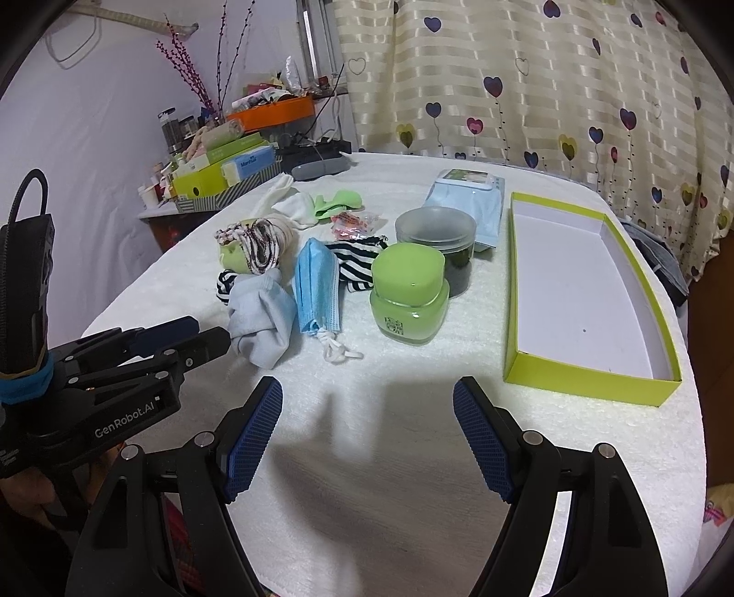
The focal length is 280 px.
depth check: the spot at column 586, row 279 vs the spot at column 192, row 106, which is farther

The spot at column 192, row 106

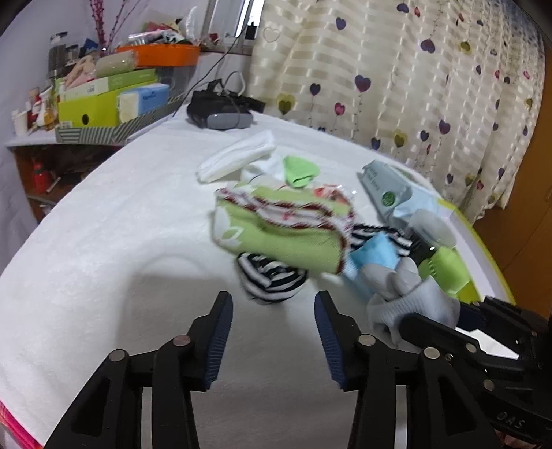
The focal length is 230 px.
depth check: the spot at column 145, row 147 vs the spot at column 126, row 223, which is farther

The spot at column 145, row 147

